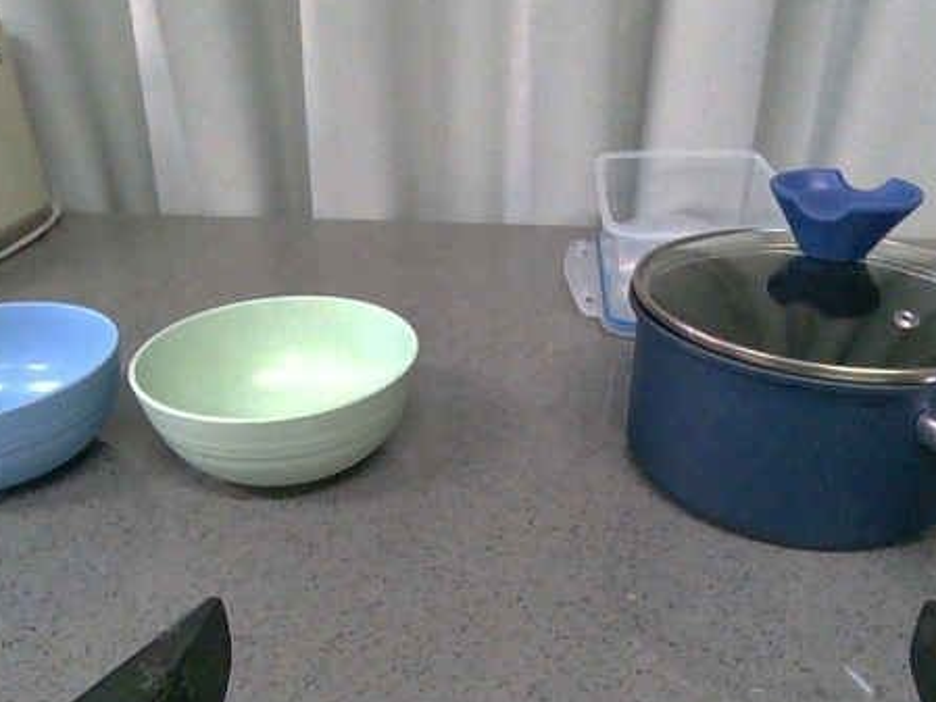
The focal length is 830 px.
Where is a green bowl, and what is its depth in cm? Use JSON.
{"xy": [274, 392], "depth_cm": 45.1}
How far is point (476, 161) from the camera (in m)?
0.756
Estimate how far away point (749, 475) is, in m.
0.344
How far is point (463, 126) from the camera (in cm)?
74.3
